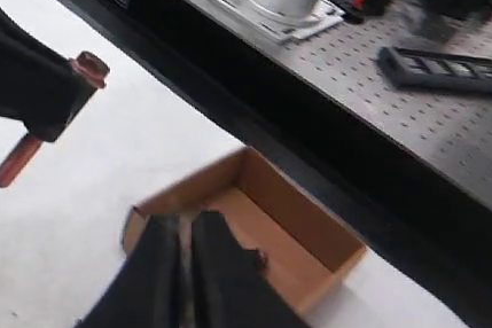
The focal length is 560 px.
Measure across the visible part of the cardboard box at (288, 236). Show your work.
Actual span: about 17.5 cm
Edges: (163, 191), (357, 261)
Apparent span = sqrt((357 - 163)^2 + (261 - 191)^2) = 206 px
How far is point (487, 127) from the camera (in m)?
0.69
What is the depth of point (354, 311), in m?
0.50
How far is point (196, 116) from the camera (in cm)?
65.9
